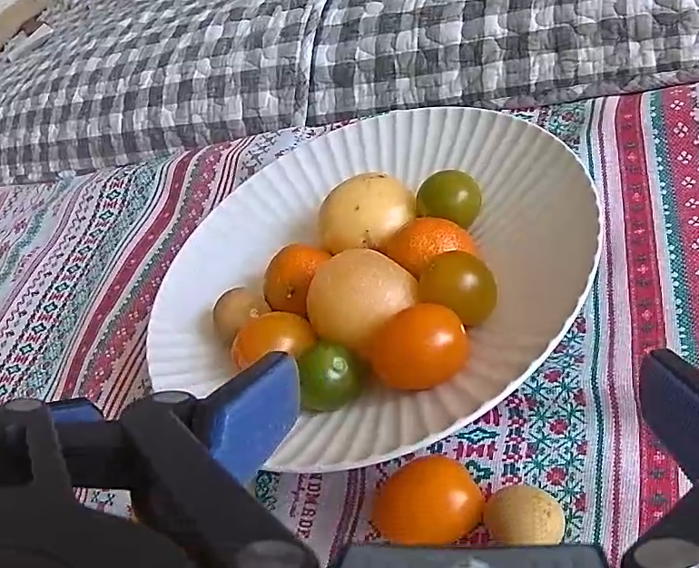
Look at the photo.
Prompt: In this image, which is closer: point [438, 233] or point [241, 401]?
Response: point [241, 401]

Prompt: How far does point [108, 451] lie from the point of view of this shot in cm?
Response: around 8.5 centimetres

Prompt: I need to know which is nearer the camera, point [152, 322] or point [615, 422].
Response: point [615, 422]

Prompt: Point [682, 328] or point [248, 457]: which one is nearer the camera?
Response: point [248, 457]

